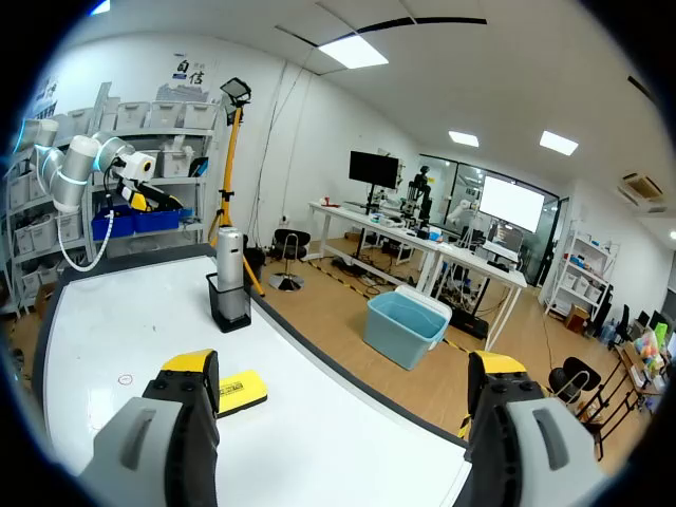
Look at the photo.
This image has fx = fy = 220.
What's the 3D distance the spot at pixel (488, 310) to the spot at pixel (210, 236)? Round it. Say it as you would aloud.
Three hundred fifty-four centimetres.
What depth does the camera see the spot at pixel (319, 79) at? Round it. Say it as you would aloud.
Two hundred forty-eight centimetres.
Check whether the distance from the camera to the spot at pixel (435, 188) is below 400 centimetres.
No.
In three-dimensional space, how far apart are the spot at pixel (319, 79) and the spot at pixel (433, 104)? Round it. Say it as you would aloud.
One hundred eighty centimetres.
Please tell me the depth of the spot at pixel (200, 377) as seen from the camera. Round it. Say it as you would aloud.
Six centimetres.
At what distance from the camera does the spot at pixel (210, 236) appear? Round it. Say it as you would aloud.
Two hundred four centimetres.
